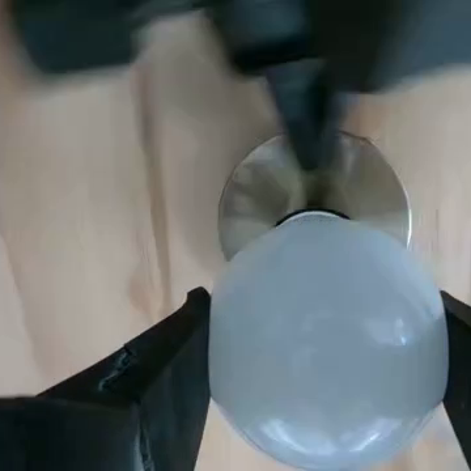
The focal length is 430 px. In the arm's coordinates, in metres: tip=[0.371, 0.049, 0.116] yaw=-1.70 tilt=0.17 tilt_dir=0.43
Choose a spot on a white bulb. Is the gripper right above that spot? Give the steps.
White bulb: at (330, 331)
Spot straight below the gripper: (322, 310)
Error right in the image ≈ 0.001 m
Error up in the image ≈ 0.004 m
Image right, in the arm's axes = (cos(yaw), sin(yaw)) = (cos(-1.70), sin(-1.70)) = (-0.129, -0.992)
Image up, in the arm's axes = (-sin(yaw), cos(yaw)) = (0.992, -0.129)
Move = error right · image right + error up · image up = 0.001 · (-0.129, -0.992) + 0.004 · (0.992, -0.129) = (0.004, -0.002) m
Target = tip + move = (0.371, 0.049) + (0.004, -0.002) = (0.375, 0.047) m
Distance to move = √(0.004² + (-0.002)²) = 0.004 m
Lined up (within 0.02 m)? 0.004 < 0.02, so yes
